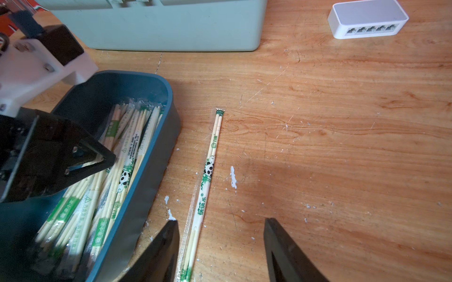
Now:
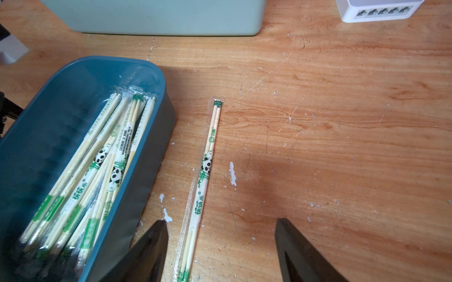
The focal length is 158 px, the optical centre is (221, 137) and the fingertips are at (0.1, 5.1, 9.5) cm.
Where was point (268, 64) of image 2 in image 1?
[266, 76]
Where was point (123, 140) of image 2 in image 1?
[131, 146]
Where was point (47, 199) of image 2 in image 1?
[61, 201]
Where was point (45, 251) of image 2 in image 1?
[59, 249]
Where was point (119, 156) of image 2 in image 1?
[126, 160]
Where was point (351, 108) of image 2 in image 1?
[343, 117]
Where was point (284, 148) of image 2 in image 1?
[281, 153]
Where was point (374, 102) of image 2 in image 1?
[365, 110]
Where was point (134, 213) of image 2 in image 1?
[141, 212]
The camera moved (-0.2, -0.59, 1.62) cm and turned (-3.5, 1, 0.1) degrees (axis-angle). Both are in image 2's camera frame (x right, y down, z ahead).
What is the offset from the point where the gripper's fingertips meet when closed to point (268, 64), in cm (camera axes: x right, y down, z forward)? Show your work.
In image 1: (266, 76)
Lens distortion: small
With the camera's turn undone = (266, 76) rotated by (3.5, -1, -0.1) degrees = (264, 65)
Parallax in x = 264 - 268 = -4 px, too small to triangulate
Estimated depth ≈ 25.6 cm
Right of the camera ≈ 7.6 cm
Down from the camera ≈ -11.0 cm
From the fingertips = (right, down, depth) - fingertips = (7.6, -11.0, 25.6) - (0.1, 5.1, 9.5) = (7.5, -16.1, 16.1) cm
Between the fingers? no
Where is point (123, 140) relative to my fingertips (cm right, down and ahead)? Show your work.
In image 1: (131, 146)
Lens distortion: small
With the camera's turn undone = (131, 146) rotated by (3.5, -1, -0.1) degrees = (127, 137)
Parallax in x = 127 - 123 = 4 px, too small to triangulate
Estimated depth ≈ 21.7 cm
Right of the camera = (x - centre x) × depth / focal length = (123 - 221) × 21.7 / 158 = -13.5 cm
Down from the camera = (y - centre y) × depth / focal length = (140 - 137) × 21.7 / 158 = 0.4 cm
From the fingertips = (right, down, depth) - fingertips = (-13.5, 0.4, 21.7) - (0.1, 5.1, 9.5) = (-13.6, -4.7, 12.2) cm
Between the fingers? no
